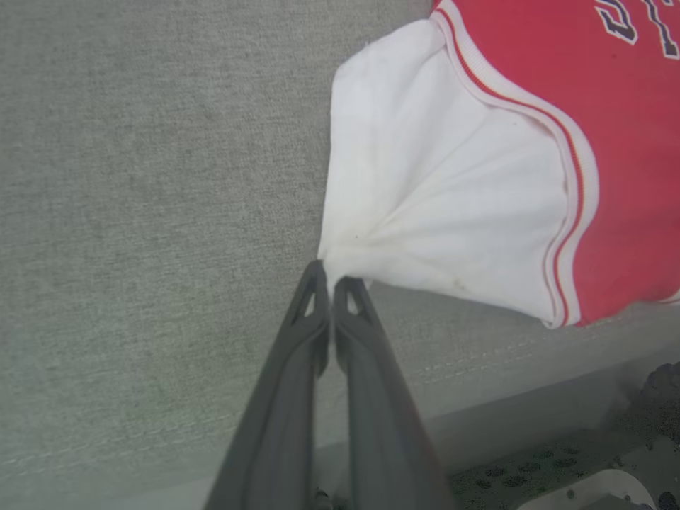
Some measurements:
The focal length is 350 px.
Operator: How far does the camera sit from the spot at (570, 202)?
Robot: It's about 0.140 metres away.
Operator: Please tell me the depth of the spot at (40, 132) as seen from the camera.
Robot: Roughly 0.136 metres from the viewpoint.
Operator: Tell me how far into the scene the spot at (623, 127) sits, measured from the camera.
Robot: Depth: 0.150 metres.
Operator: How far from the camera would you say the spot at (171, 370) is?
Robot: About 0.130 metres from the camera.
